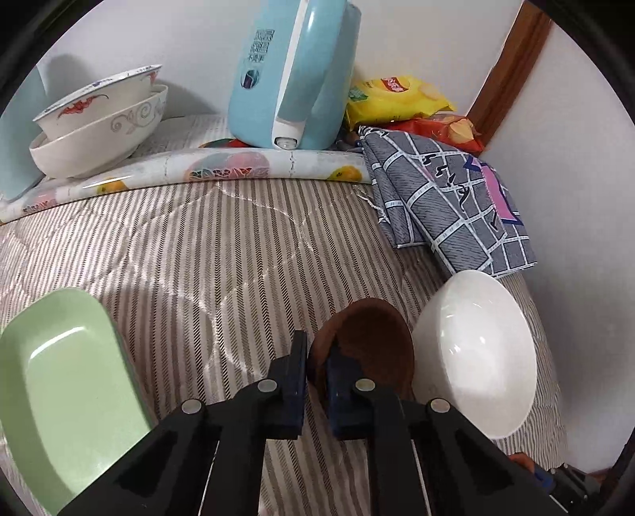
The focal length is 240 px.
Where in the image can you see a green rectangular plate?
[64, 393]

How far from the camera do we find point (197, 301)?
15.6cm

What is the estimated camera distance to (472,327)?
0.167 meters

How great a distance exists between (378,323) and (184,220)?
0.569ft

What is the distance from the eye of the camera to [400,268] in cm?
21.7

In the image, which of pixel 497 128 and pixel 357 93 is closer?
pixel 357 93

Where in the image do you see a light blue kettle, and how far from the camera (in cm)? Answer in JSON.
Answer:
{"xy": [290, 76], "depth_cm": 14.3}

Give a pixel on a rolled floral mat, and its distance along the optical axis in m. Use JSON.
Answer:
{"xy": [206, 171], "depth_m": 0.199}

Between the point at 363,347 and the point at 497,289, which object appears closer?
the point at 363,347

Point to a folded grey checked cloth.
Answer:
(449, 199)

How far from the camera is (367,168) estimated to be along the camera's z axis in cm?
24.5

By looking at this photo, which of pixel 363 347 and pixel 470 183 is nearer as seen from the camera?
pixel 363 347

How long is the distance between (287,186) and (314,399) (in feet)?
0.647

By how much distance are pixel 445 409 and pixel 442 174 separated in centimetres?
26.1

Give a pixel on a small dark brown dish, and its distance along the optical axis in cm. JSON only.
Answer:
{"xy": [373, 341], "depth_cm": 13.5}

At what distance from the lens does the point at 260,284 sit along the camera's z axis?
174mm

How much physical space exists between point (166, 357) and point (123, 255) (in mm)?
96

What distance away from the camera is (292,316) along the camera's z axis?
0.167 metres

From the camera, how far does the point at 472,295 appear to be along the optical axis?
0.161m

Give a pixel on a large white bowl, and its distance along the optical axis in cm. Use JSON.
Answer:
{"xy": [474, 353], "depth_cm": 16.6}

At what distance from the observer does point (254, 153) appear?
210 mm

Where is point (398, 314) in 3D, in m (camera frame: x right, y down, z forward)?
(0.047, 0.021, 0.128)

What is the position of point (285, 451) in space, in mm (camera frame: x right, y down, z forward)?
(-17, 106, 119)
